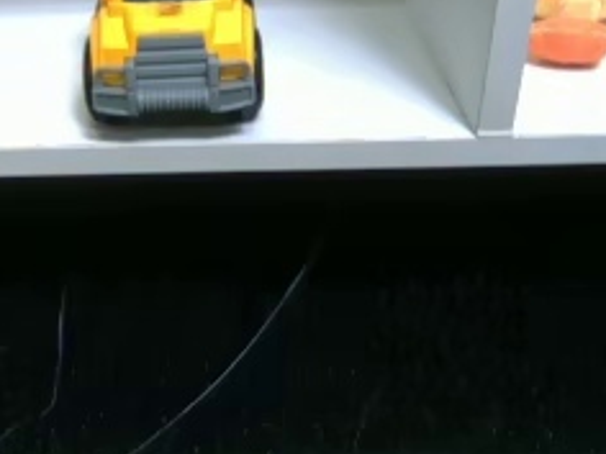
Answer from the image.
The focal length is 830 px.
- What's the z-distance of the spot at pixel x=101, y=380 from the camera? (Unit: centimeters) Just the number.
= 32.1
- What's farther from the viewpoint: the spot at pixel x=594, y=175 or the spot at pixel x=219, y=373?
= spot at pixel x=594, y=175
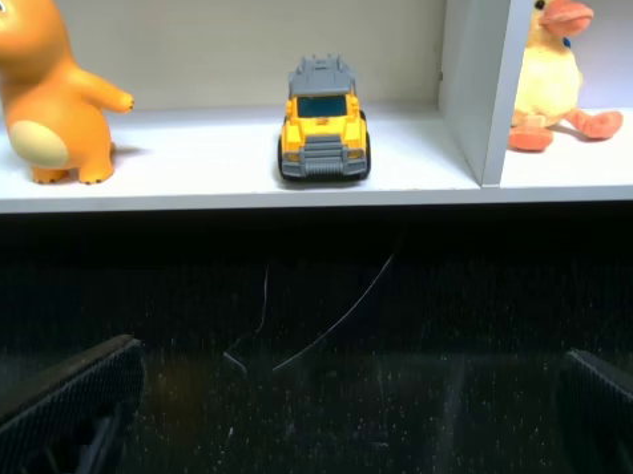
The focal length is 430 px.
- What's the z-distance of the spot at pixel x=274, y=57 from the camera? (Unit: centimeters) Just the number.
= 42.8
- What's farther from the viewpoint: the spot at pixel x=603, y=263 or the spot at pixel x=588, y=316?
= spot at pixel x=603, y=263
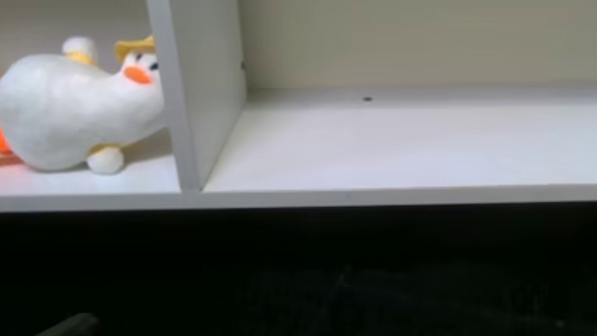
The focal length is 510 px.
- What's the z-distance of the spot at pixel x=412, y=233 from the camera? (Unit: centimeters) Just the number.
= 42.0
- What's farther from the viewpoint: the spot at pixel x=486, y=73 or the spot at pixel x=64, y=131?
= spot at pixel x=486, y=73
